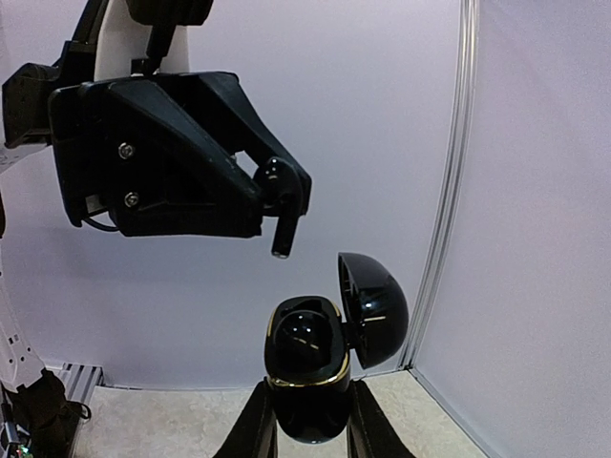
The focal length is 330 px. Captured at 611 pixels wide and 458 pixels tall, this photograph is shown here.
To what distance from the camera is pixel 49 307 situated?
49.6 cm

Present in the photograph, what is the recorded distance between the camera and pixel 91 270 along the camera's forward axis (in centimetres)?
50.8

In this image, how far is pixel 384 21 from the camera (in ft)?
1.780

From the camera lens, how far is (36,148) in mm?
213

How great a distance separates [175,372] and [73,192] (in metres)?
0.609

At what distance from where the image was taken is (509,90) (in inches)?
20.24

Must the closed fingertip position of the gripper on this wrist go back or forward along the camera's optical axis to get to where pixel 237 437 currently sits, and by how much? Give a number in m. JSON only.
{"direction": "back", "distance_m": 0.031}

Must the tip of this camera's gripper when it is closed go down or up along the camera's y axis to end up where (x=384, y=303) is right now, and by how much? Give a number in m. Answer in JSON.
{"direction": "up", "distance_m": 0.030}

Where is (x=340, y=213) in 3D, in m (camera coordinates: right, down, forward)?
(0.064, -0.028, 0.622)

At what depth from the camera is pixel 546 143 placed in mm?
445

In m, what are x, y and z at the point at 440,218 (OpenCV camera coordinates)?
(0.298, -0.020, 0.685)

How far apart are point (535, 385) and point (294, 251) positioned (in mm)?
515

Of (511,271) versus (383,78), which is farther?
(383,78)

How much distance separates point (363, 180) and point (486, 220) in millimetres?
263

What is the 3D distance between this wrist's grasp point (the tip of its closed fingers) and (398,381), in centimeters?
68.9

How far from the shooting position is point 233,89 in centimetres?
13.4

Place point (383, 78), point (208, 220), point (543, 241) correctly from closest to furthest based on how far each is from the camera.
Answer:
1. point (208, 220)
2. point (543, 241)
3. point (383, 78)

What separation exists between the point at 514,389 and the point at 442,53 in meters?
0.692

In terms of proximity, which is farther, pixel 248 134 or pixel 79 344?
pixel 79 344

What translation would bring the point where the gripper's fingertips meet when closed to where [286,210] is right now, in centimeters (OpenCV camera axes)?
(-0.7, -5.8, 0.9)

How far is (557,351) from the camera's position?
39.6cm

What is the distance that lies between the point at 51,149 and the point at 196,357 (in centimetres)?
49.0

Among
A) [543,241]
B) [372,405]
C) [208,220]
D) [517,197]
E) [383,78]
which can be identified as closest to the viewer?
[372,405]

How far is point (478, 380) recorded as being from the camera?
550mm

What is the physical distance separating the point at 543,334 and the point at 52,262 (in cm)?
88.8

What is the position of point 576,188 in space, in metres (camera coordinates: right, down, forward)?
(0.427, -0.063, 0.391)
